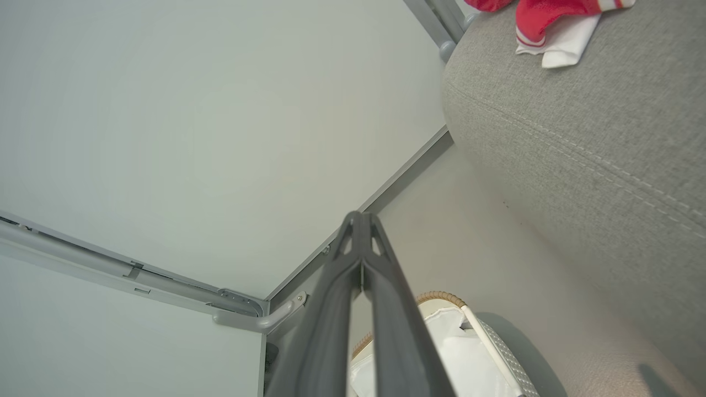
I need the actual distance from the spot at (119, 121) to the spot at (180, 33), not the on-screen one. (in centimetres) Close to 22.5 cm.
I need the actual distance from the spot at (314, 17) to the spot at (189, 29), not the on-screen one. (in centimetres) Close to 23.8 cm.
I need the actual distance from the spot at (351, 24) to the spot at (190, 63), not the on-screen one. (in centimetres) Close to 33.7 cm.
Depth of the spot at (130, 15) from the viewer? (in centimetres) 45.2 cm.
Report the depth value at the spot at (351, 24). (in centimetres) The spot at (351, 24) sits about 55.5 cm away.
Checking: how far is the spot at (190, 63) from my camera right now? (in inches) Around 20.4 in.
